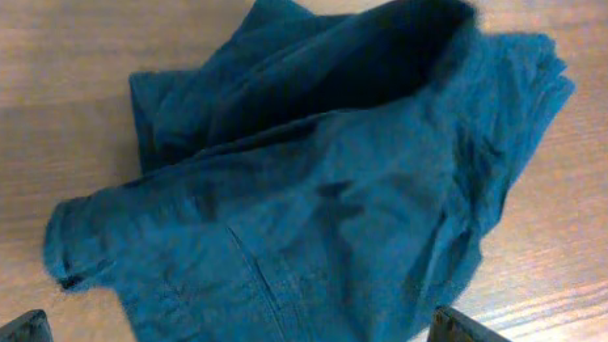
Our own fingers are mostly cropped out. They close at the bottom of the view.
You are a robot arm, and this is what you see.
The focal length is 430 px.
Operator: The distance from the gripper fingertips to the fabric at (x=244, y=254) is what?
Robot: about 19.0 centimetres
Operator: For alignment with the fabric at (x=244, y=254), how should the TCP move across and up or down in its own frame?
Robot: right 0.1 centimetres and down 9.7 centimetres
